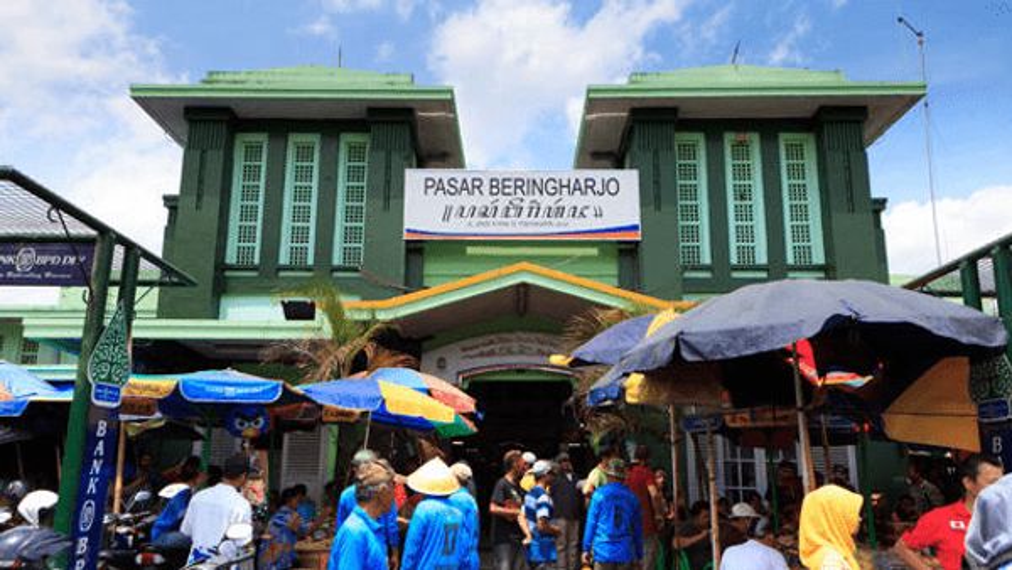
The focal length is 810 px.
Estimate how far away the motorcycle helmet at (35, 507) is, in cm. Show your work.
Edges: (54, 492), (27, 523)
Physical span ~ 34.8 cm
Span in the image = sqrt((54 - 27)**2 + (523 - 492)**2) = 41 px
Depth = focal length * physical span / span in the image = 810 * 34.8 / 41 = 687.5 cm
